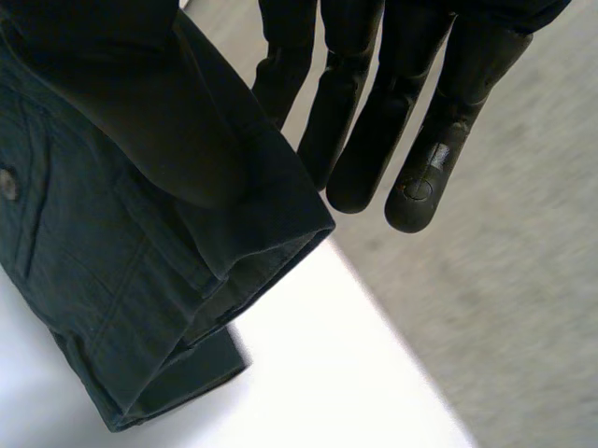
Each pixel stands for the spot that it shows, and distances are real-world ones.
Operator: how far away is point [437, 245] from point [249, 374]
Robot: 455 millimeters.
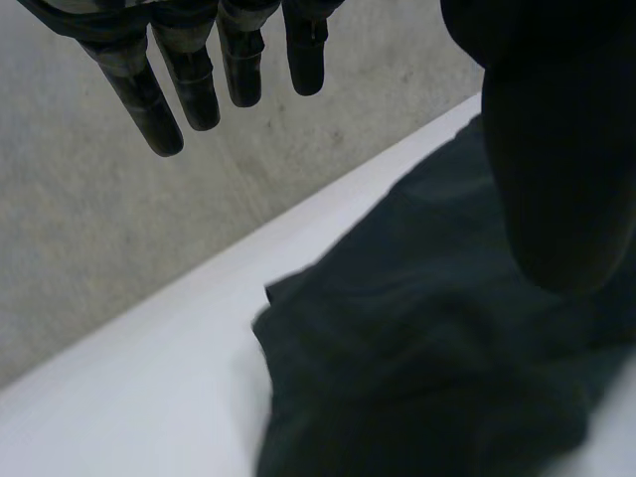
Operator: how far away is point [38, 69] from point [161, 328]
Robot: 418 millimeters.
